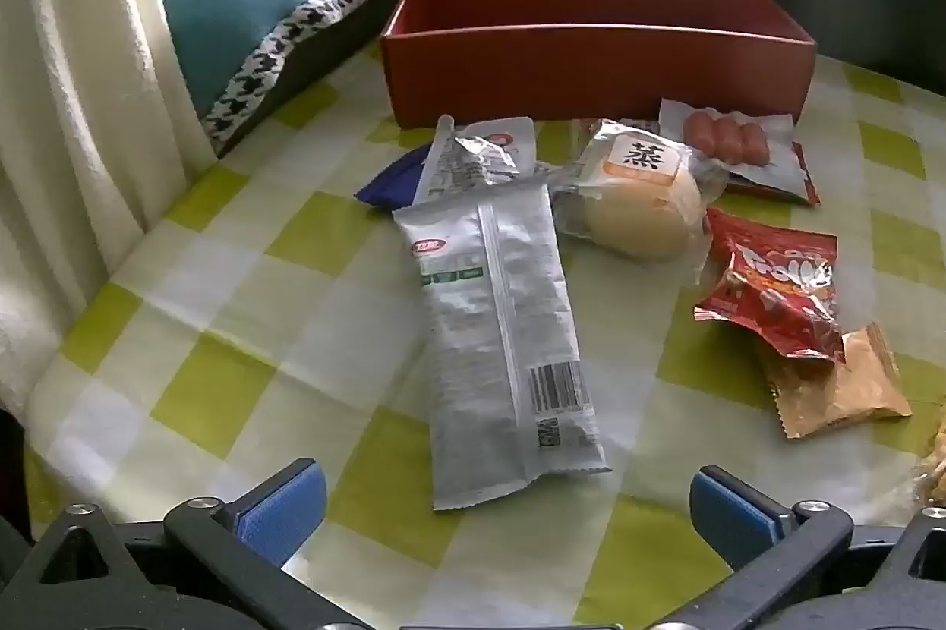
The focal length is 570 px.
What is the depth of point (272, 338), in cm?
26.1
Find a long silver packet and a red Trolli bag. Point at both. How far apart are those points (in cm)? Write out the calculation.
Long silver packet: pixel (505, 350), depth ≈ 22.5 cm
Red Trolli bag: pixel (778, 290), depth ≈ 24.2 cm
Gap in the image plane ≈ 12.9 cm
Depth gap = 24.2 - 22.5 = 1.7 cm
Distance = √(gap in the image plane² + depth gap²) = √(12.9² + 1.7²) = 13.0 cm
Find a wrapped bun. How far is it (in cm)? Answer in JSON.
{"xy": [638, 200], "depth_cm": 25.2}
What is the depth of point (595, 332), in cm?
26.1
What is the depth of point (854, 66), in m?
0.410
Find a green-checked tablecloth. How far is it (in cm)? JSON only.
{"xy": [225, 313], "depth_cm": 27.1}
